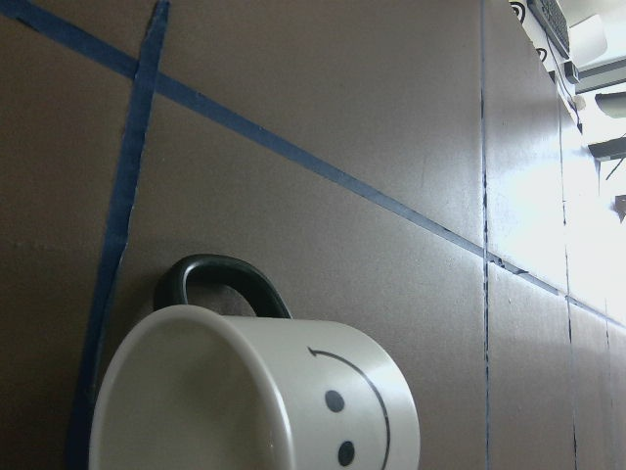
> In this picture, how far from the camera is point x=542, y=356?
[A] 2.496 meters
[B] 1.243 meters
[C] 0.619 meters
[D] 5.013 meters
C
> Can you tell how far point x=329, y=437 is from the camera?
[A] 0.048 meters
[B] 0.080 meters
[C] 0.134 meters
C
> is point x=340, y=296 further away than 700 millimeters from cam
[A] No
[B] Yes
A
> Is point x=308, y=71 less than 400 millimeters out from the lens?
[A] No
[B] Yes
B
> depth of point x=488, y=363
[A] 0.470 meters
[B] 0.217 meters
A
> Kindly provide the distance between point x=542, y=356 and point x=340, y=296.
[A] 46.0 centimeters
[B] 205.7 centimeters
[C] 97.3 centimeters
A
